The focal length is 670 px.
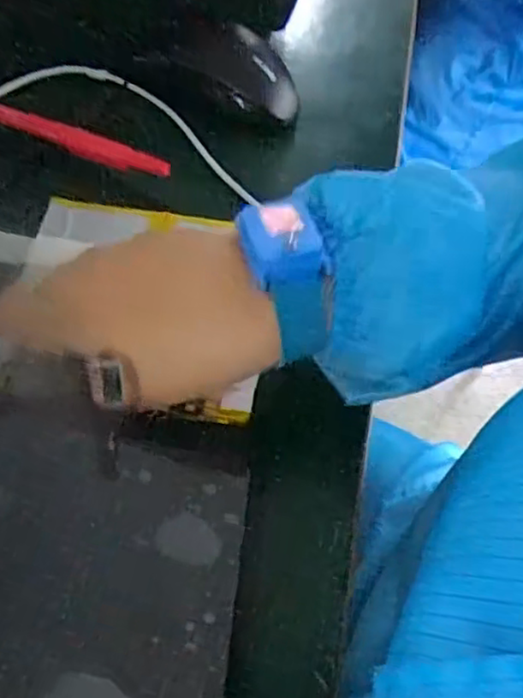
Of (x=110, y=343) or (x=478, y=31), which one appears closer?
(x=110, y=343)

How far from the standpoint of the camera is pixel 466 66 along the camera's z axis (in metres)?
0.751

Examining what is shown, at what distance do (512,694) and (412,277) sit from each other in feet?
0.519

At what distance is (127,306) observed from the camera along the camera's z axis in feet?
0.868

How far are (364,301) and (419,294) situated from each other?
25mm

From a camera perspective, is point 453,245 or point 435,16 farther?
point 435,16

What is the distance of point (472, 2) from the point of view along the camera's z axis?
0.704m

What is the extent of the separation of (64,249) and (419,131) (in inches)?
21.73

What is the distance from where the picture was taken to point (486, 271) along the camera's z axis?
278 mm

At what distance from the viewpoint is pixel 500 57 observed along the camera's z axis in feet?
2.449

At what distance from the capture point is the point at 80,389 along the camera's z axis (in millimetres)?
284

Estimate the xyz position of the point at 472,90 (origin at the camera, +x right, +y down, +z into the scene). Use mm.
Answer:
(233, -284, 766)

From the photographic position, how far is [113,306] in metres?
0.266

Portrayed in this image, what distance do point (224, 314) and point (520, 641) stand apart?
0.534 ft

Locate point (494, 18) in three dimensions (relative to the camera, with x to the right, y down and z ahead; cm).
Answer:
(23.9, -33.7, 71.7)

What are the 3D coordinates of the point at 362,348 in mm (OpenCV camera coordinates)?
(39, 0, 264)

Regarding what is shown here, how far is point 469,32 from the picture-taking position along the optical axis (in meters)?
0.726

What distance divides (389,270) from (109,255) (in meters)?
0.117

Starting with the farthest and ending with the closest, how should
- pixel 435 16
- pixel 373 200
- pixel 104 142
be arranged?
pixel 435 16, pixel 104 142, pixel 373 200

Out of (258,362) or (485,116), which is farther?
(485,116)

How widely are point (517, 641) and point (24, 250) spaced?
299mm

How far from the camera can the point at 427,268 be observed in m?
0.268

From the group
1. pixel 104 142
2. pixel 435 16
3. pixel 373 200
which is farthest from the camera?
pixel 435 16
